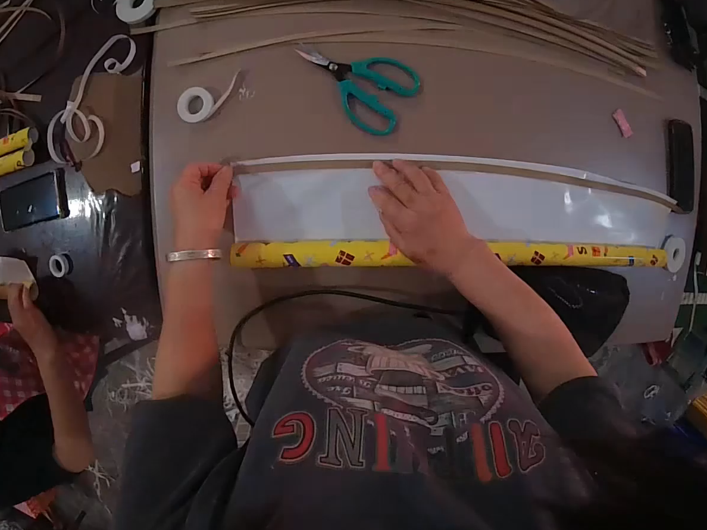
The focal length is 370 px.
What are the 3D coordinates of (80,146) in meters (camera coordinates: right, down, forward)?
(-0.390, -0.179, 0.400)

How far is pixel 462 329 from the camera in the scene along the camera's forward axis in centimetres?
47.4

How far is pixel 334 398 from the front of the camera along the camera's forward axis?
0.771 ft

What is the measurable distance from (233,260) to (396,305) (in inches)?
8.41

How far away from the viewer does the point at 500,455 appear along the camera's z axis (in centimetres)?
19.9

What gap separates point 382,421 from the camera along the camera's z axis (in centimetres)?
22.1

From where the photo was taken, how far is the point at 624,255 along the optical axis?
46.0 centimetres

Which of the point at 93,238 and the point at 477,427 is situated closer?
the point at 477,427

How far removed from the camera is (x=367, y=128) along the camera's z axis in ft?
1.371

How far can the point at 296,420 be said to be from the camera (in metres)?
0.217

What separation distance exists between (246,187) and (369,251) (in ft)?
0.569

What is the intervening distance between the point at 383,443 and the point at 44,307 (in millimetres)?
751

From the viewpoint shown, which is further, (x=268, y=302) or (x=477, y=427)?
(x=268, y=302)

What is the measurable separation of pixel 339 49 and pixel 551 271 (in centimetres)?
40.4

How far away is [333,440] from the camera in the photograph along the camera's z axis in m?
0.205

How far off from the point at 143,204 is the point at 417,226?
1.184 feet

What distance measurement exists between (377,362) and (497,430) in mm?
116

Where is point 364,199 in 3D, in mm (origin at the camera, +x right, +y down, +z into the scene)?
(14, -80, 444)

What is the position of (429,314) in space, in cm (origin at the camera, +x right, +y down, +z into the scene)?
(10.1, 6.5, 47.1)

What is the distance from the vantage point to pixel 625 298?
1.518ft
